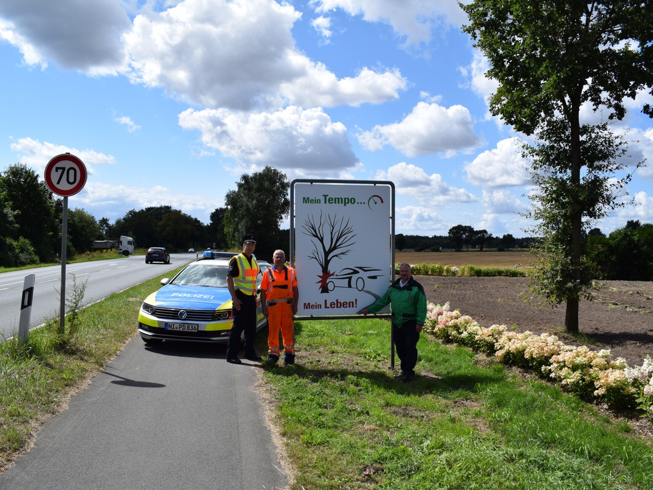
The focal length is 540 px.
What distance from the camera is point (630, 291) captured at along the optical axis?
20.4 meters

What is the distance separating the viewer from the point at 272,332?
8.41m

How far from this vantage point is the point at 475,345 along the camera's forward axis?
30.5ft

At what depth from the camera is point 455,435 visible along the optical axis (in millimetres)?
5076

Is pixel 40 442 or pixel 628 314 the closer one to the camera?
pixel 40 442

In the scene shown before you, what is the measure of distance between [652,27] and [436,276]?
2143 cm

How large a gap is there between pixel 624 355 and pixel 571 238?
11.6 feet

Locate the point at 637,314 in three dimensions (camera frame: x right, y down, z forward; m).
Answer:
(7.97, 1.79, 13.62)

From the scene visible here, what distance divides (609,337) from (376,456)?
300 inches

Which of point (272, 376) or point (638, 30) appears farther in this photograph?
point (638, 30)

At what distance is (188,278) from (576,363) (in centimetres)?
771

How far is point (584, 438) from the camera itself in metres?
4.90

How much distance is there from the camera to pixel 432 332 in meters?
11.2

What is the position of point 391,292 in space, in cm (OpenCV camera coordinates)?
(98, 71, 813)

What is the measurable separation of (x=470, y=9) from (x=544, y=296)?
6.51 metres

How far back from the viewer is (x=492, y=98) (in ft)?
39.8

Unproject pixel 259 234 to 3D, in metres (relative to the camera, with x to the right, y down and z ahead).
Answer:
(-8.78, -1.39, 71.83)

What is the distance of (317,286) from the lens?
845 cm

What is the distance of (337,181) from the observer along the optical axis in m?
8.40

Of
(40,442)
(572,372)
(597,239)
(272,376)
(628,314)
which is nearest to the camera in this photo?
(40,442)

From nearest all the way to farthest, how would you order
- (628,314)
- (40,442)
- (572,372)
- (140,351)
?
(40,442)
(572,372)
(140,351)
(628,314)

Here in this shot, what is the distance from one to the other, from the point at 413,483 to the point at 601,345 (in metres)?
6.83

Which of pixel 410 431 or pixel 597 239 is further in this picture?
pixel 597 239
